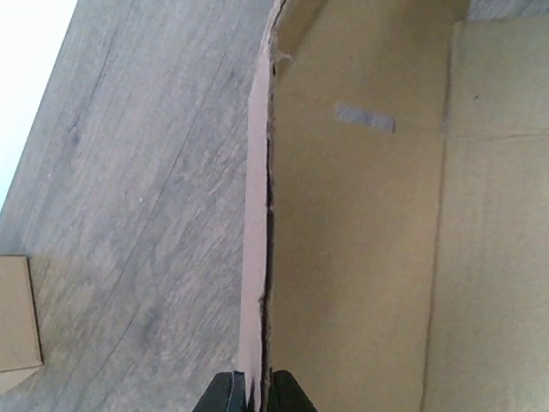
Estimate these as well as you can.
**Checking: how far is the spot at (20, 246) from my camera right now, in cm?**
approx. 46.0 centimeters

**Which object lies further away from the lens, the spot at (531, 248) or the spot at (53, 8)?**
the spot at (53, 8)

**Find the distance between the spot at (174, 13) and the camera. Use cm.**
approx. 33.0 centimeters

